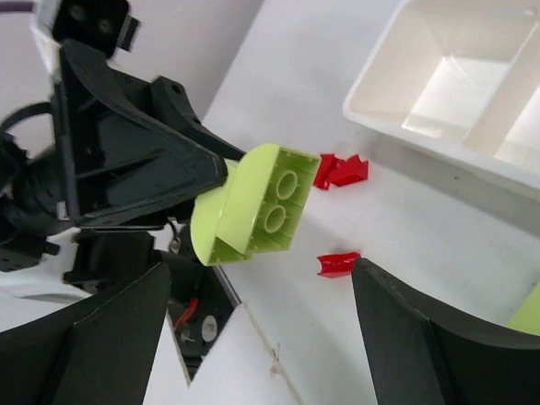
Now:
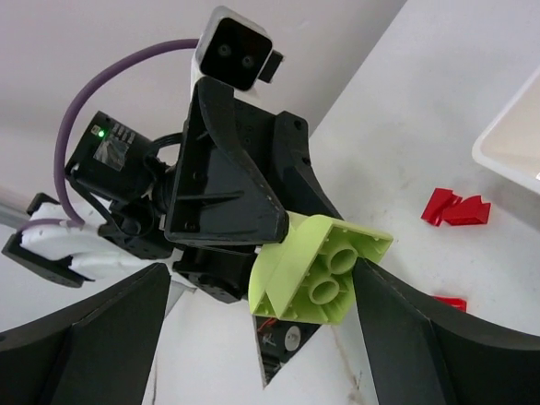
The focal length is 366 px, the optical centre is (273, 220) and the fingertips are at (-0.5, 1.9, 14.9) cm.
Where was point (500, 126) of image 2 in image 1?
[364, 84]
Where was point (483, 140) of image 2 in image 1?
[351, 99]
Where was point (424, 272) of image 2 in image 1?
[321, 234]
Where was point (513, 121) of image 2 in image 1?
[374, 78]
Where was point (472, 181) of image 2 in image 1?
[350, 143]
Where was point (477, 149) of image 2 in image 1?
[347, 108]
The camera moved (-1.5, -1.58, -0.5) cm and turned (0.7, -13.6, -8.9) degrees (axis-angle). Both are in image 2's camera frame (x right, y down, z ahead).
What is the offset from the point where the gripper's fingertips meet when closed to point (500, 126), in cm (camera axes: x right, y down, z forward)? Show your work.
In image 1: (364, 84)
Lens distortion: small
With the camera's turn undone = (364, 84) rotated by (-0.7, 13.6, 8.9) degrees = (486, 100)
Shift in y = 100 − 126 = -26 px
Pixels from centre = 100 − 220 = -120 px
Depth = (focal length × move down − pixels from centre × move ahead) / shift = (366 × (-1.58) − (-120) × (-0.5)) / (-26) = (-578.28 − 60) / (-26) = -638.28 / (-26) = 24.5 cm
Right of the camera ≈ 15.5 cm
Down from the camera ≈ -6.3 cm
From the fingertips = (right, down, depth) − fingertips = (15.5, -6.3, 24.5) − (-0.5, 1.9, 14.9) = (16.0, -8.2, 9.6) cm
Would closing now pinch that exact spot? no
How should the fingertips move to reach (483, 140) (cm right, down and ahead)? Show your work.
In image 1: (351, 99)
Lens distortion: small
With the camera's turn undone = (351, 99) rotated by (-0.7, 13.6, 8.9) degrees = (468, 115)
Shift in y = 115 − 140 = -25 px
Pixels from centre = 115 − 220 = -105 px
Depth = (focal length × move down − pixels from centre × move ahead) / shift = (366 × (-1.58) − (-105) × (-0.5)) / (-25) = (-578.28 − 52.5) / (-25) = -630.78 / (-25) = 25.2 cm
Right of the camera ≈ 14.6 cm
Down from the camera ≈ -5.6 cm
From the fingertips = (right, down, depth) − fingertips = (14.6, -5.6, 25.2) − (-0.5, 1.9, 14.9) = (15.1, -7.5, 10.3) cm
Would closing now pinch that exact spot? no
